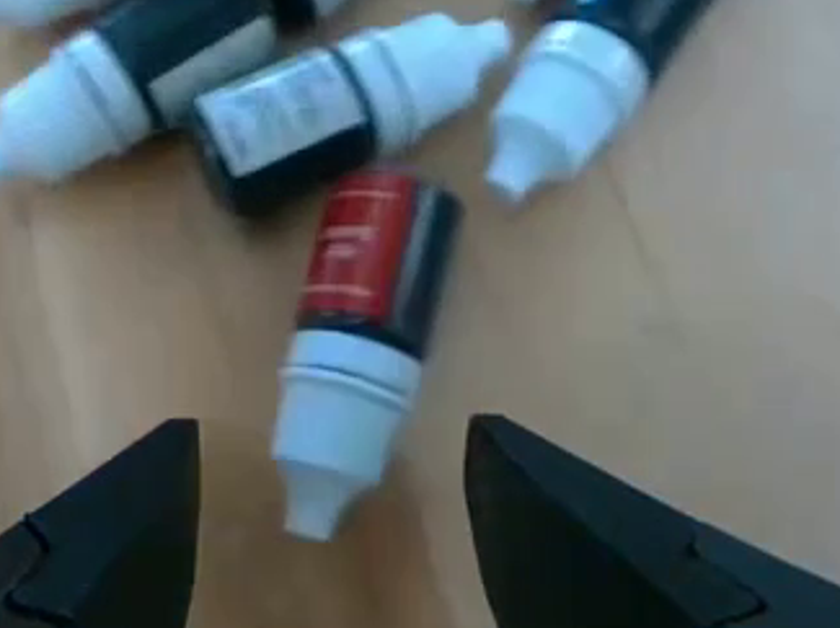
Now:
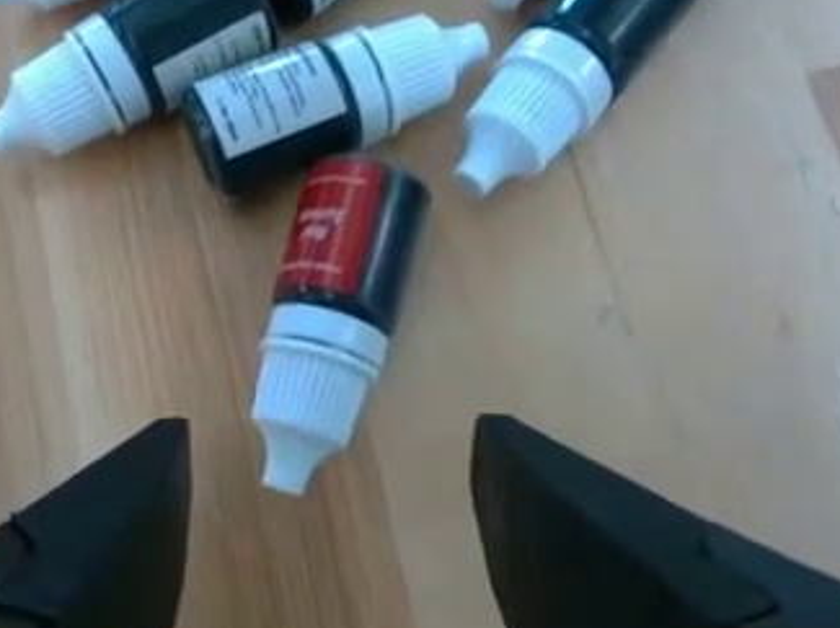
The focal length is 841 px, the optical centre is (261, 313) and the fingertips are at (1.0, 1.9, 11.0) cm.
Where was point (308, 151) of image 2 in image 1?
[326, 164]
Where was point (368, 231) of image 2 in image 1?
[398, 250]
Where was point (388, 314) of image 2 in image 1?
[421, 339]
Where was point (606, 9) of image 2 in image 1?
out of view
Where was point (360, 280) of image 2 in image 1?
[390, 303]
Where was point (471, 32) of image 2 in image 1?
[491, 28]
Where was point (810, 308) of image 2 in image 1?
out of view
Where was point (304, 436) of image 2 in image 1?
[332, 474]
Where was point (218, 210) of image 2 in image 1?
[229, 230]
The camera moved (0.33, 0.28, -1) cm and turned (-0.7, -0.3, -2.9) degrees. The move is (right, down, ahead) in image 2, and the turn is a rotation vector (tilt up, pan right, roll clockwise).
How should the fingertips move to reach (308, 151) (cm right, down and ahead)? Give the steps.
Match in image 1: (326, 164)
Lens distortion: small
Corrected for the turn = (326, 164) rotated by (0.7, 0.3, 2.9) degrees = (338, 157)
Shift in x = 338 - 308 = 30 px
Pixels from centre = 338 - 261 = 77 px
Depth = (focal length * move right - pixels from centre * move ahead) / shift = (841 * 0.33 - 77 * (-1)) / 30 = (277.53 - (-77)) / 30 = 354.53 / 30 = 11.8 cm
Right of the camera = (x - centre x) * depth / focal length = (308 - 261) * 11.8 / 841 = 0.7 cm
Down from the camera = (y - centre y) * depth / focal length = (151 - 313) * 11.8 / 841 = -2.3 cm
From the fingertips = (right, down, depth) - fingertips = (0.7, -2.3, 11.8) - (1.0, 1.9, 11.0) = (-0.3, -4.2, 0.8) cm
Is that point where the fingertips would close? no
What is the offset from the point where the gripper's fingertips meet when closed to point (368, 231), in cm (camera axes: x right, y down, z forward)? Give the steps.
Match in image 1: (398, 250)
Lens distortion: small
Corrected for the turn = (398, 250) rotated by (0.7, 0.3, 2.9) degrees = (406, 247)
Shift in x = 406 - 368 = 38 px
Pixels from centre = 406 - 261 = 145 px
Depth = (focal length * move right - pixels from centre * move ahead) / shift = (841 * 0.33 - 145 * (-1)) / 38 = (277.53 - (-145)) / 38 = 422.53 / 38 = 11.1 cm
Right of the camera = (x - centre x) * depth / focal length = (368 - 261) * 11.1 / 841 = 1.4 cm
Down from the camera = (y - centre y) * depth / focal length = (231 - 313) * 11.1 / 841 = -1.1 cm
From the fingertips = (right, down, depth) - fingertips = (1.4, -1.1, 11.1) - (1.0, 1.9, 11.0) = (0.4, -3.0, 0.1) cm
Is that point where the fingertips would close? no
